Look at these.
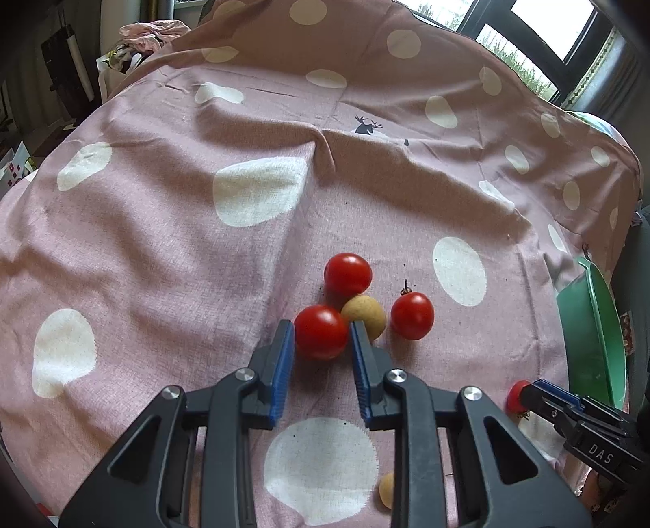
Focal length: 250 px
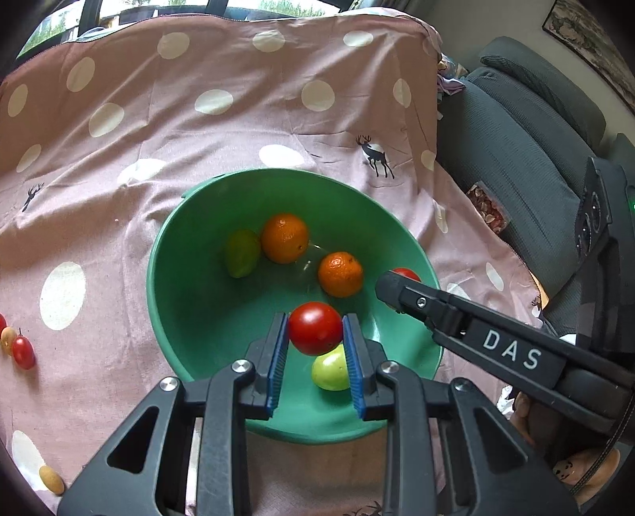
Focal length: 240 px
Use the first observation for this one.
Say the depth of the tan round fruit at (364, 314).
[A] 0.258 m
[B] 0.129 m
[B] 0.129 m
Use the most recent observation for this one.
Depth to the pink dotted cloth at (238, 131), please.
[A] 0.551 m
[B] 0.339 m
[B] 0.339 m
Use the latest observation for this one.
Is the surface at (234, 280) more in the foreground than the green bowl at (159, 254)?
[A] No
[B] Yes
[A] No
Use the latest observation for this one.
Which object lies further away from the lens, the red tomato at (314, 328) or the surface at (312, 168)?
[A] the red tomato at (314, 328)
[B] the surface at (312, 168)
[B] the surface at (312, 168)
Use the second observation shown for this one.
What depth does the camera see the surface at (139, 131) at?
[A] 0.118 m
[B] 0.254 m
[B] 0.254 m
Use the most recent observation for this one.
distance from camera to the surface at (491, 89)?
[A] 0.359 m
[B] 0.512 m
[B] 0.512 m
